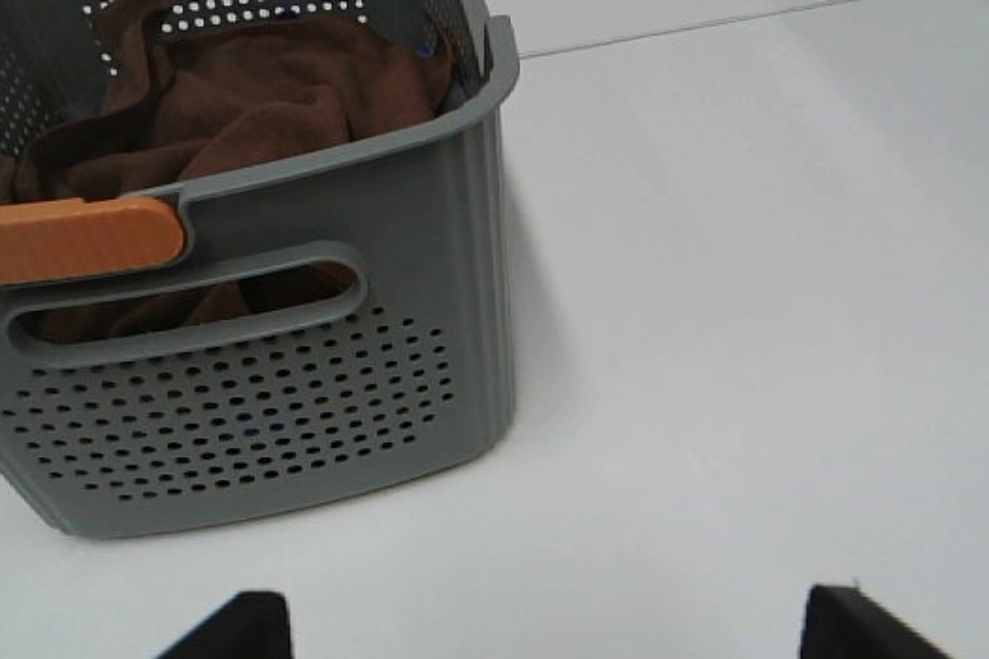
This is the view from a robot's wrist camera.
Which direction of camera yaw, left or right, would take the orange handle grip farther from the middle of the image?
right
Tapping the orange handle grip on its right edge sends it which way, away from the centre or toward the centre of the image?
away from the centre
